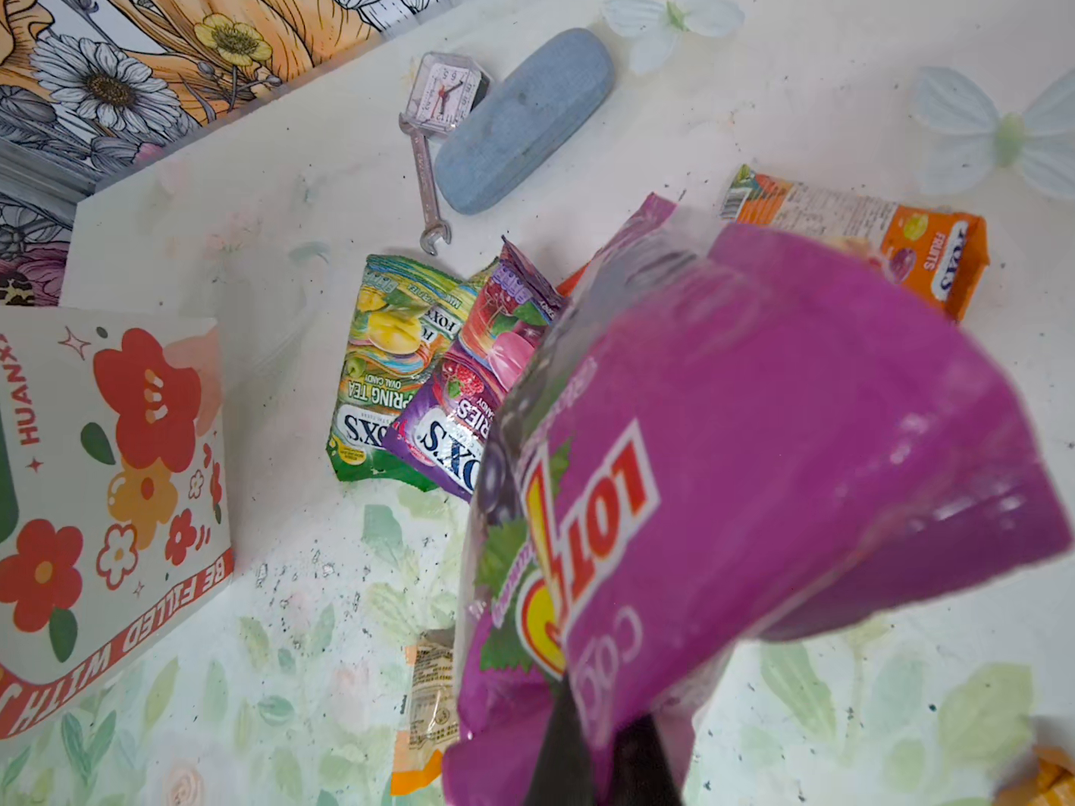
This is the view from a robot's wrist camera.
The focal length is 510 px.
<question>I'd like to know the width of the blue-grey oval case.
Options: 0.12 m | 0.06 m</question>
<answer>0.06 m</answer>
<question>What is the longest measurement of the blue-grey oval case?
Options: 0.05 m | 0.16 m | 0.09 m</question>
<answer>0.16 m</answer>
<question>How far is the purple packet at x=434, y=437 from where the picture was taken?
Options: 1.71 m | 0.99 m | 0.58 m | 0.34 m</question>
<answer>0.34 m</answer>
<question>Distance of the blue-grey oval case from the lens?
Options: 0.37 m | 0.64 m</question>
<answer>0.37 m</answer>
